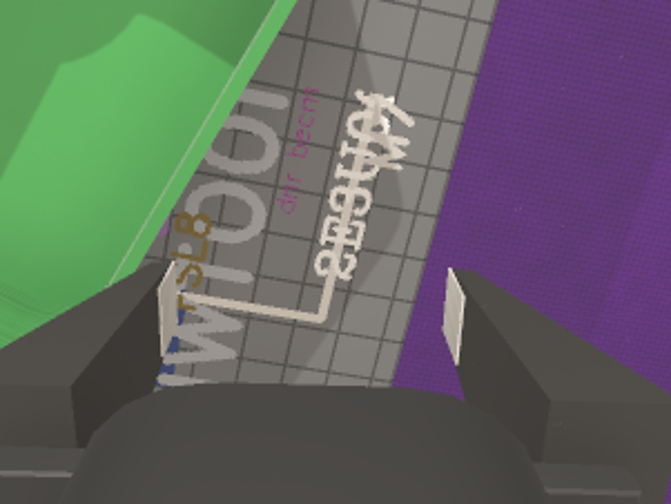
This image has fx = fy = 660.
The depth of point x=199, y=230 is 9.8 inches.
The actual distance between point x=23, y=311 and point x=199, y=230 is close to 2.8 inches.
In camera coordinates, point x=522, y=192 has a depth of 42.1 inches.
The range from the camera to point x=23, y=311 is 9.3 inches.
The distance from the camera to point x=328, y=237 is 10.1 inches.
